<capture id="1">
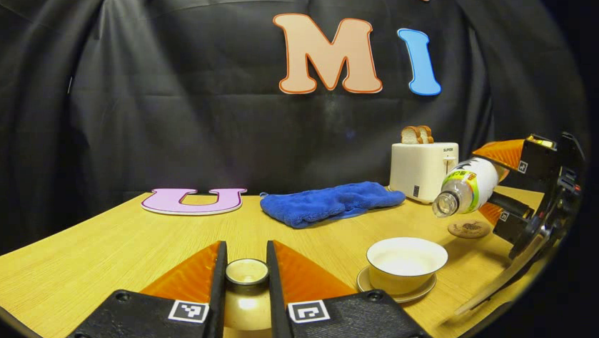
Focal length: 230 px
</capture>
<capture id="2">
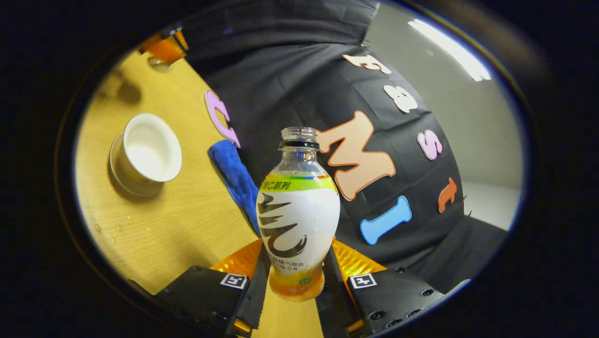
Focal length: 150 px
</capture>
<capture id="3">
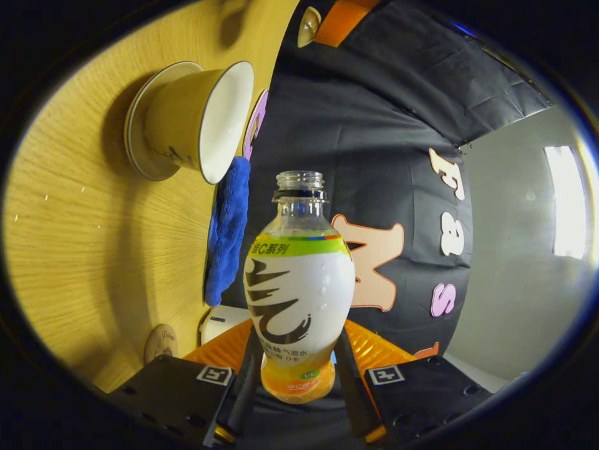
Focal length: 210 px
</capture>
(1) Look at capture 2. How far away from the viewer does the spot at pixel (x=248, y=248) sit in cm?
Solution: 10.7 cm
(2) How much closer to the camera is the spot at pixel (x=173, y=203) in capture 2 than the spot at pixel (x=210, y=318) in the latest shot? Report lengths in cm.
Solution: 19.5 cm
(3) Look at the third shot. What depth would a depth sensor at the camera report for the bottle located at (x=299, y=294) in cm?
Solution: 8.0 cm
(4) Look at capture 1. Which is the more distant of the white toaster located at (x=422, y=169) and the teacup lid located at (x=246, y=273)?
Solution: The white toaster
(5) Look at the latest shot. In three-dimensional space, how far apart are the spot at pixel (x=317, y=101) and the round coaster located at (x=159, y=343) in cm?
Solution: 107.3 cm
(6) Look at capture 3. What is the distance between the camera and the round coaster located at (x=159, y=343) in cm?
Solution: 14.1 cm
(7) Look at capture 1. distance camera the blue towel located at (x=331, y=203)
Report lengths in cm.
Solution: 46.9 cm
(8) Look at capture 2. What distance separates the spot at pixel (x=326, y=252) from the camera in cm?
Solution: 9.9 cm
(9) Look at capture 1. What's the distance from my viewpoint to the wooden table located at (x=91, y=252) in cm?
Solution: 19.8 cm
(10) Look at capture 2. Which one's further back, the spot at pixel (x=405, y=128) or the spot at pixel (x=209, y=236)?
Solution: The spot at pixel (x=405, y=128)
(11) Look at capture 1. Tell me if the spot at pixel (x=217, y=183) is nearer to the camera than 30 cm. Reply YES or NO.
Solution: NO
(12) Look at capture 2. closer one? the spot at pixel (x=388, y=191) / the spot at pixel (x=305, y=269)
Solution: The spot at pixel (x=305, y=269)
